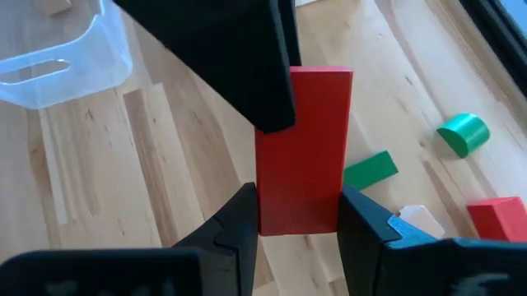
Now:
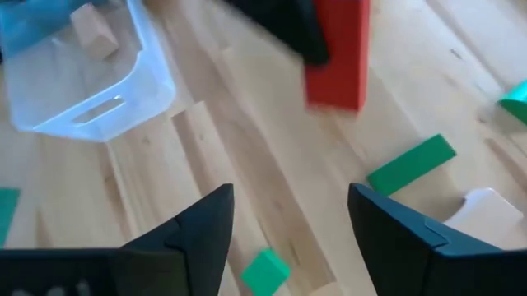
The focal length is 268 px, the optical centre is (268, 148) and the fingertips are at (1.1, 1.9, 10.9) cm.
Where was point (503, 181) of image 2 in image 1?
[433, 201]
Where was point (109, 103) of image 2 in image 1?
[49, 65]
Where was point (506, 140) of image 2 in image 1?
[439, 164]
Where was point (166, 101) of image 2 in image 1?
[120, 76]
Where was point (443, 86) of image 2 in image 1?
[395, 109]
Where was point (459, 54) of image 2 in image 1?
[411, 82]
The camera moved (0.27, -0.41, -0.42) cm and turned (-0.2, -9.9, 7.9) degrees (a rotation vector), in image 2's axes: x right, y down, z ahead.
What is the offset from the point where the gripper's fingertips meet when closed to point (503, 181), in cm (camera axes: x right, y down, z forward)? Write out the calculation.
In image 1: (433, 201)
Lens distortion: small
Without the rotation = (433, 201) rotated by (0.2, 9.9, -7.9) degrees = (512, 177)
Shift in x = 512 - 503 = 9 px, too small to triangulate
Depth ≈ 23.4 cm
Right of the camera ≈ 20.8 cm
Down from the camera ≈ 2.9 cm
Offset = (right, down, depth) - fingertips = (20.8, 2.9, 23.4) - (1.1, 1.9, 10.9) = (19.7, 1.0, 12.5) cm
Between the fingers? no
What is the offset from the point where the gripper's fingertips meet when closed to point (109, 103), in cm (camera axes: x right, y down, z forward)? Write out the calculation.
In image 1: (49, 65)
Lens distortion: small
Without the rotation = (49, 65) rotated by (0.2, 9.9, -7.9) degrees = (109, 98)
Shift in y = 98 - 103 = -5 px, too small to triangulate
Depth ≈ 25.8 cm
Right of the camera ≈ -15.6 cm
Down from the camera ≈ -4.4 cm
Offset = (right, down, depth) - fingertips = (-15.6, -4.4, 25.8) - (1.1, 1.9, 10.9) = (-16.7, -6.3, 14.9) cm
Between the fingers? no
